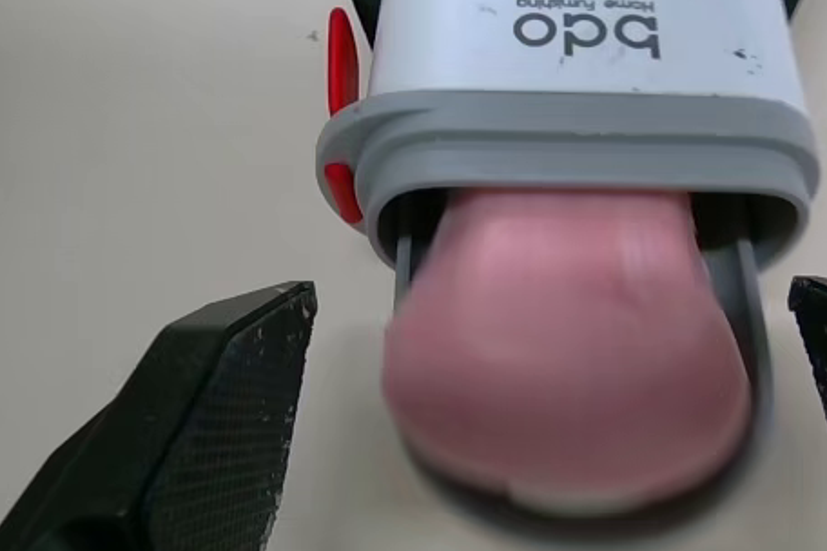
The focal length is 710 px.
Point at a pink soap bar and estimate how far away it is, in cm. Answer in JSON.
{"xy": [568, 363], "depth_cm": 8.1}
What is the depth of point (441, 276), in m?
0.088
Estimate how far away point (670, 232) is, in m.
0.094
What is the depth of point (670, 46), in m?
0.095
